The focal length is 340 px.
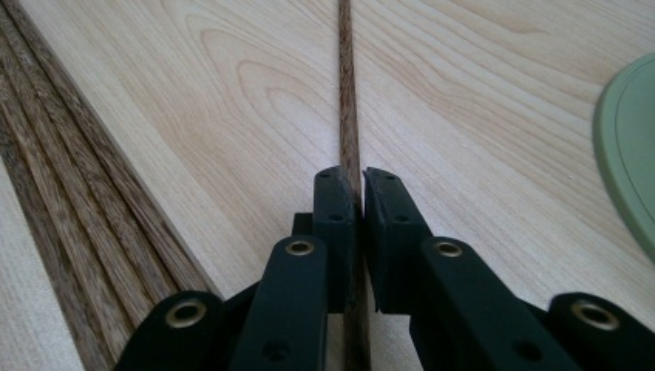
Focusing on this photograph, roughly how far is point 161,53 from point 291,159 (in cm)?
8.4

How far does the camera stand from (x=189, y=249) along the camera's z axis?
0.107m

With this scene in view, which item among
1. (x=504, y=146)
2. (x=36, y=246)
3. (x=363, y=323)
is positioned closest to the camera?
(x=363, y=323)

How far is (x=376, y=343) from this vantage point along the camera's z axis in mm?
84

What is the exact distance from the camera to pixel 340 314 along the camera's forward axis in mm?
84

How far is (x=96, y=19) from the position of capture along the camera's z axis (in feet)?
0.532

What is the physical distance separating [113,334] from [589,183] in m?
0.164

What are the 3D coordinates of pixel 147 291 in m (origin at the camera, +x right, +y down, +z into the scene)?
(-0.053, 0.031, 0.099)

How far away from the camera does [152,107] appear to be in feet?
0.443

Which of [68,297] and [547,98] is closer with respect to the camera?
[68,297]

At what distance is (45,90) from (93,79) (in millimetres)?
18

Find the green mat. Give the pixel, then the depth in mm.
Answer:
[629,146], 126 mm

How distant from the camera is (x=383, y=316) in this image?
3.30 inches

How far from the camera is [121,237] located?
4.18 inches

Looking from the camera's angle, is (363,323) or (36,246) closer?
(363,323)

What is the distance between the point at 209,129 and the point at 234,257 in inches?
2.11

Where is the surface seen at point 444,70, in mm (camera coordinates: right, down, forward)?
(53, -52, 150)

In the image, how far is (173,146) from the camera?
12.6 cm
